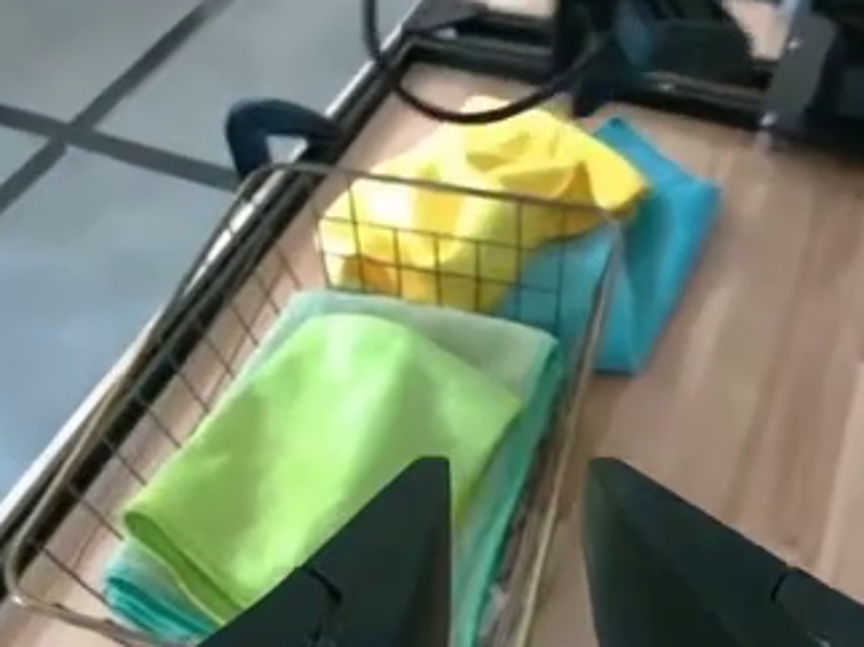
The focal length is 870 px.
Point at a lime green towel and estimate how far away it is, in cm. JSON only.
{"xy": [365, 399], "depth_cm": 43.3}
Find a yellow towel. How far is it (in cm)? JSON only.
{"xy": [418, 244], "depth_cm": 56.4}
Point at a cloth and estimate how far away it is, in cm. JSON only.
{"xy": [667, 233], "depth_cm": 60.1}
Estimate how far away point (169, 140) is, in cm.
210.3
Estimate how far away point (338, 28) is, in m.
2.340
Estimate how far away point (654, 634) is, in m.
0.081
